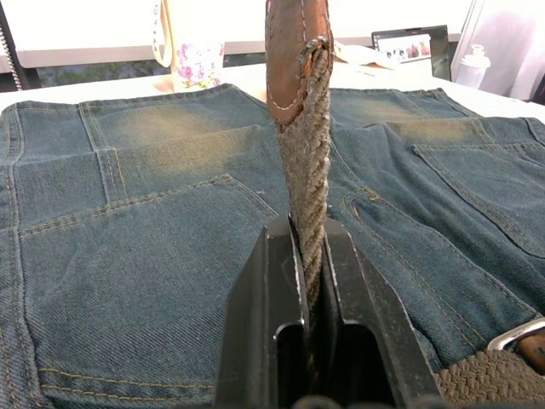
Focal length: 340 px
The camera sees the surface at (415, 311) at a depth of 6.5 inches.
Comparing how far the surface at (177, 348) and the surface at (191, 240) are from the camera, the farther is the surface at (191, 240).
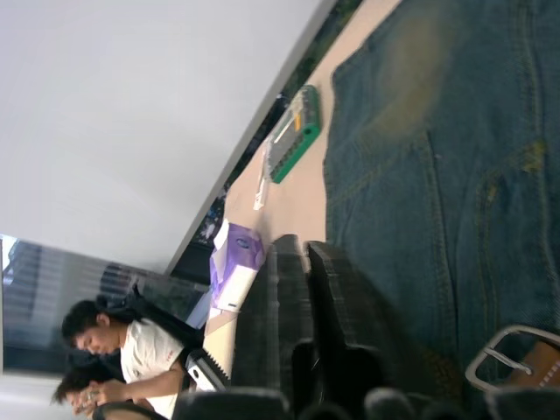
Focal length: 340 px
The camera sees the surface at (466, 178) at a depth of 10.0 inches.
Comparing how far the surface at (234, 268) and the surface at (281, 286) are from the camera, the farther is the surface at (234, 268).
